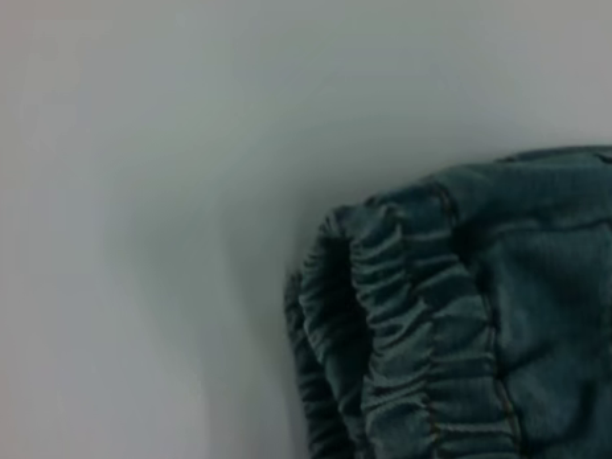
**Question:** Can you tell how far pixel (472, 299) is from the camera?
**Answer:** 0.22 meters

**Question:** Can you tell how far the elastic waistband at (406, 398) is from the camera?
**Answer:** 0.21 meters

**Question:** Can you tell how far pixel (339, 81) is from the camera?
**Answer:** 0.30 meters

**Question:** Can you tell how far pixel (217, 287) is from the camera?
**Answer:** 0.24 meters

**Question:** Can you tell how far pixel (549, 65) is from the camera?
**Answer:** 0.35 meters

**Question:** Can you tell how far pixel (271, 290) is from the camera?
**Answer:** 0.25 meters

